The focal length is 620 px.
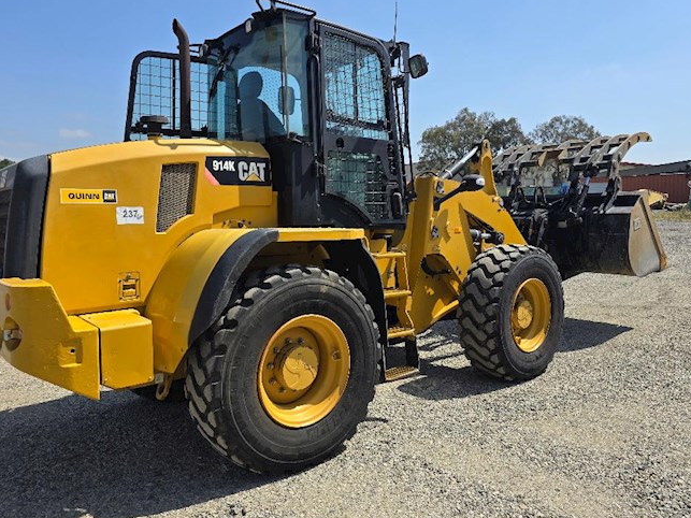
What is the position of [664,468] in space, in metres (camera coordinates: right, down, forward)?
(1.90, 1.24, 3.65)

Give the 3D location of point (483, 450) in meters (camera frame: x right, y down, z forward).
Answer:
(0.88, 1.23, 3.95)

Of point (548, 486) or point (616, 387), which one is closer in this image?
point (548, 486)

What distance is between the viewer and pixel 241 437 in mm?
3469

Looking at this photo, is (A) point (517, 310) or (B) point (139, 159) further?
(A) point (517, 310)

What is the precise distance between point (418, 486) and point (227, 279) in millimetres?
1582

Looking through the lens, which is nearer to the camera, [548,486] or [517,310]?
[548,486]

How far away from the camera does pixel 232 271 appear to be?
347 centimetres

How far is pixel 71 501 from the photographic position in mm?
3508

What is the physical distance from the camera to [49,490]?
3.65 metres

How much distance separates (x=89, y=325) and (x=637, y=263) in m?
6.16

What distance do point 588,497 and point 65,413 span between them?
3.91 m

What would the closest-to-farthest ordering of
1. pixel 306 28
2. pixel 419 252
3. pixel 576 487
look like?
pixel 576 487, pixel 306 28, pixel 419 252

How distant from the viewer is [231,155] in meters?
4.09

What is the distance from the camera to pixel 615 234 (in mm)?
7156

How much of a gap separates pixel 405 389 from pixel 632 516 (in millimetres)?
2348

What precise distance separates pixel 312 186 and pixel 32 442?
104 inches

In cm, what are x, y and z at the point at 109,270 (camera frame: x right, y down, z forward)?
(-136, 6, 360)

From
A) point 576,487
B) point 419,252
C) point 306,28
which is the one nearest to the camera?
point 576,487

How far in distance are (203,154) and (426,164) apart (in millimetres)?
3650

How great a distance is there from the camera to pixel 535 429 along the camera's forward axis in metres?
4.30

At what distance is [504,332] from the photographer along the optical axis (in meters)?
5.24

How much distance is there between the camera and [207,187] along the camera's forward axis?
13.0 ft
